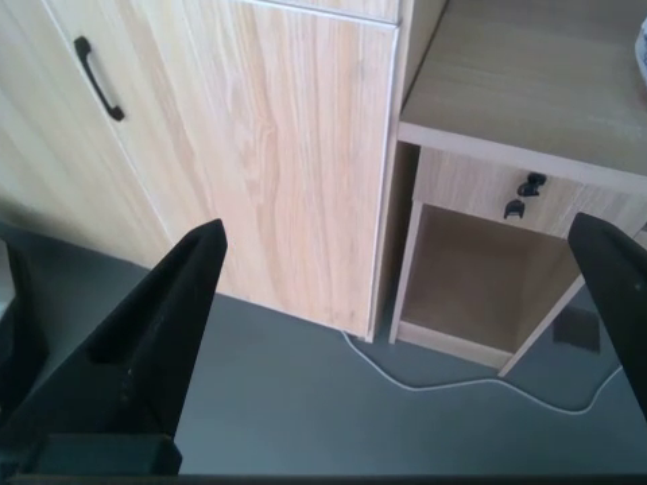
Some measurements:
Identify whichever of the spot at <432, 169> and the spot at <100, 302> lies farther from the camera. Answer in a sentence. Checking the spot at <432, 169> against the spot at <100, 302>, the farther from the camera turns out to be the spot at <100, 302>.
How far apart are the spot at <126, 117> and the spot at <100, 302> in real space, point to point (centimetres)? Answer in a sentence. Taking depth into account, the spot at <126, 117> and the spot at <100, 302> are 65.5 centimeters apart.
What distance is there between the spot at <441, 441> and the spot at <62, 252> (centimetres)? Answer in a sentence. The distance separating the spot at <441, 441> and the spot at <62, 252> is roughly 108.0 centimeters.
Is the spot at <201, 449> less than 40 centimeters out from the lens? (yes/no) No.
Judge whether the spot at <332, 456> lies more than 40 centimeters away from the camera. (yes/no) Yes.
